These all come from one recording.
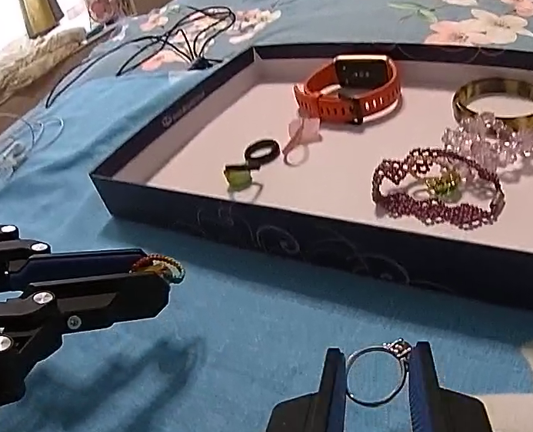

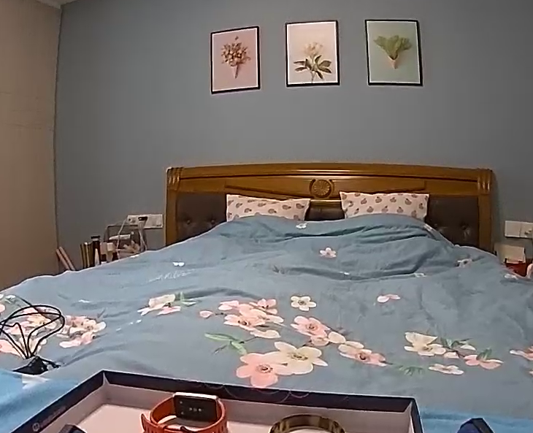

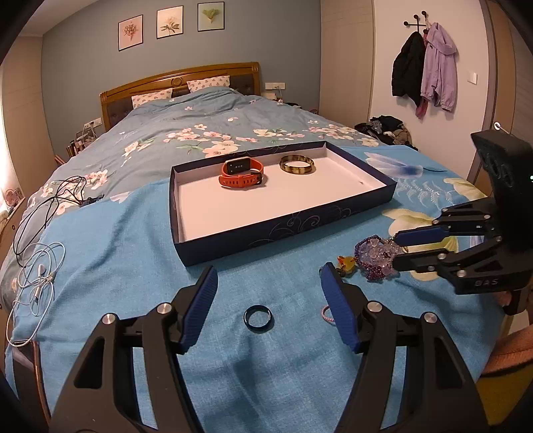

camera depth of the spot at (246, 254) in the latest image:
20 cm.
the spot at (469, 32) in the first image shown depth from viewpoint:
50 cm.
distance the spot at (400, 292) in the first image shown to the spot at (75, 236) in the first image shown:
21 cm.
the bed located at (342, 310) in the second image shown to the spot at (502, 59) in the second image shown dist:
196 cm.
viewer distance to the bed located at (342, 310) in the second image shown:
101 cm.
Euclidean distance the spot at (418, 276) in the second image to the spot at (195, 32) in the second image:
198 cm.
